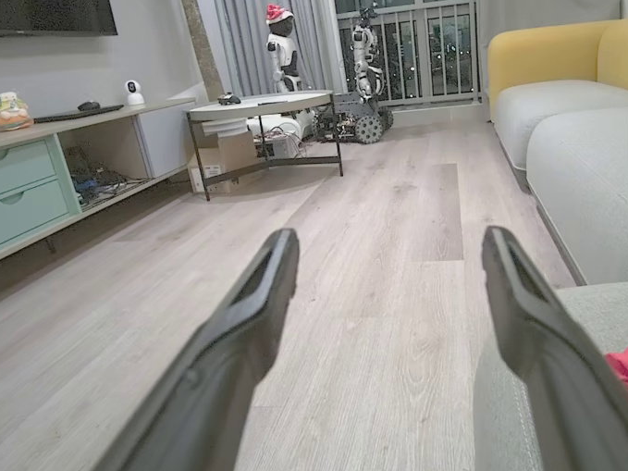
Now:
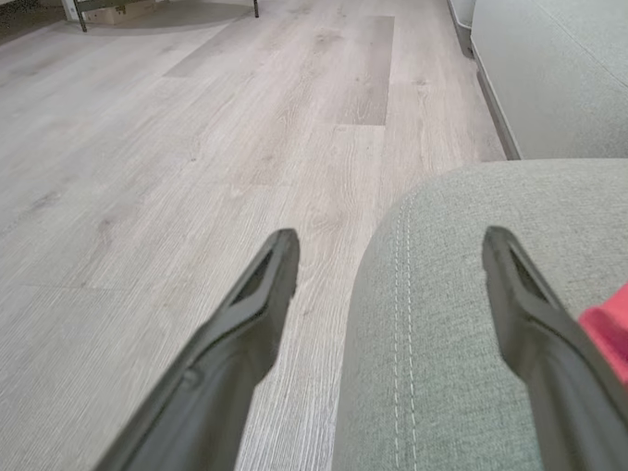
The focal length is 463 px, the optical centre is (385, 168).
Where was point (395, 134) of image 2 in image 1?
[473, 267]
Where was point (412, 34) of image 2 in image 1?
[474, 177]
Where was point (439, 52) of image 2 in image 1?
[500, 191]
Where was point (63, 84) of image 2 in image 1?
[199, 246]
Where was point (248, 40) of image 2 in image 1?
[338, 196]
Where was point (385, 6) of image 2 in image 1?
[447, 155]
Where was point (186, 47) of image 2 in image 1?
[290, 207]
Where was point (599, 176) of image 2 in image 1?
[624, 288]
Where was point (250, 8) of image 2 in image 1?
[335, 169]
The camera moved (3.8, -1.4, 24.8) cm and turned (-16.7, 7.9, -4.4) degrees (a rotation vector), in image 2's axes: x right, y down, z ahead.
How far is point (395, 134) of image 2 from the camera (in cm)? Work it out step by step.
Match in image 1: (473, 267)
Lens distortion: small
Corrected for the turn = (473, 267) rotated by (16.7, -7.9, 4.4) degrees = (404, 134)
Disparity in x = 404 − 395 = 9 px, too small to triangulate
Estimated depth ≈ 113.4 cm
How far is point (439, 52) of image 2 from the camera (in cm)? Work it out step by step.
Match in image 1: (500, 191)
Lens distortion: small
Corrected for the turn = (500, 191) rotated by (16.7, -7.9, 4.4) degrees = (439, 61)
Disparity in y = 61 − 52 = 9 px, too small to triangulate
Estimated depth ≈ 170.7 cm
